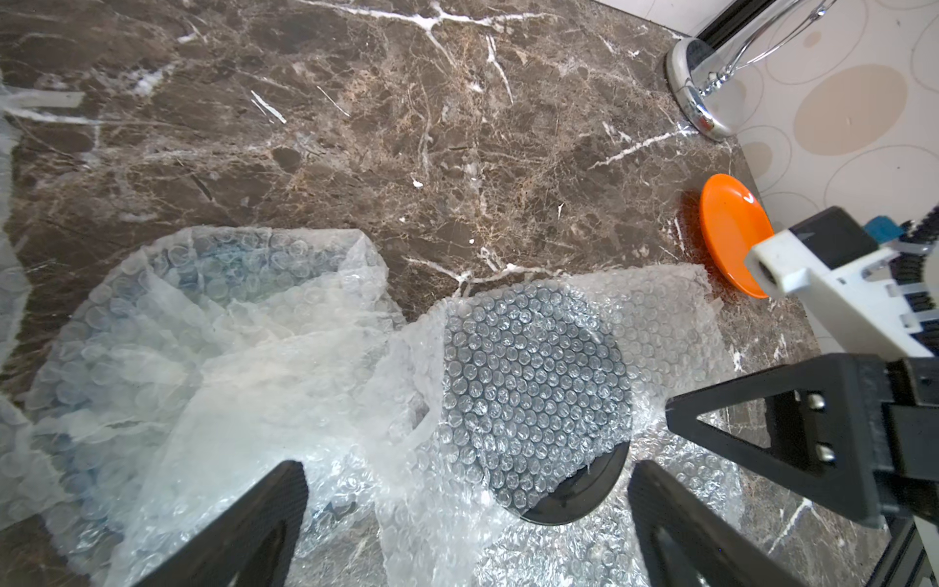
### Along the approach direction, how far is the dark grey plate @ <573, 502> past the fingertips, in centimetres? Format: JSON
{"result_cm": 7.0}

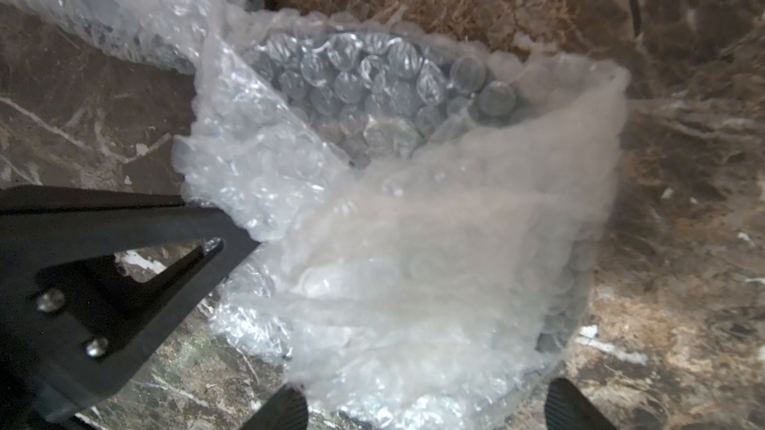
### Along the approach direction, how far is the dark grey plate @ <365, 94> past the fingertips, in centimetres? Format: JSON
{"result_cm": 4.0}

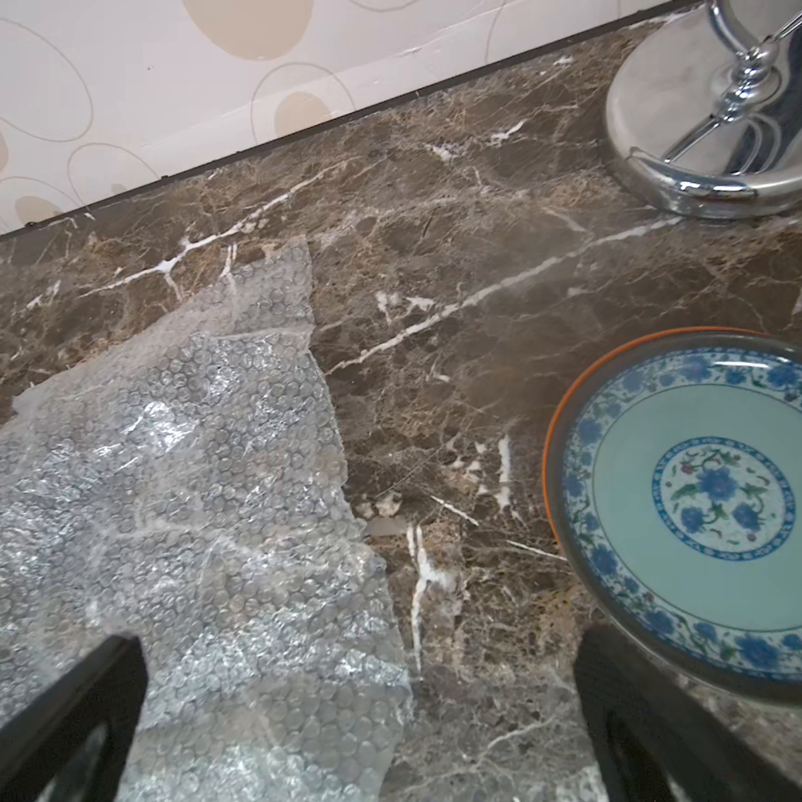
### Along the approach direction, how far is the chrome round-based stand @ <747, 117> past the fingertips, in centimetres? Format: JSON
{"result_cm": 24.2}

